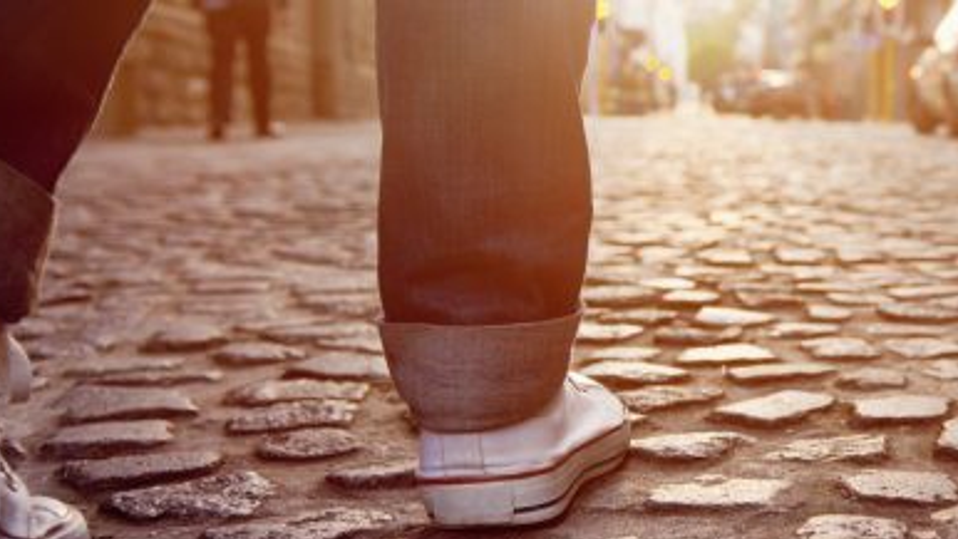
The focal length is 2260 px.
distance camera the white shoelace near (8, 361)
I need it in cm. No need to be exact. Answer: 167 centimetres
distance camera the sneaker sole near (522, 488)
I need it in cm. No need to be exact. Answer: 181 centimetres
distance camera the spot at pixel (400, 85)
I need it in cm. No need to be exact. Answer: 174 centimetres
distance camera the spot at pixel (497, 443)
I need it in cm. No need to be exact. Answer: 181 centimetres
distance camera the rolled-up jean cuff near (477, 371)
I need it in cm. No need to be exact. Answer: 179 centimetres
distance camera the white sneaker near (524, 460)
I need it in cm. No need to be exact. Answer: 181 centimetres
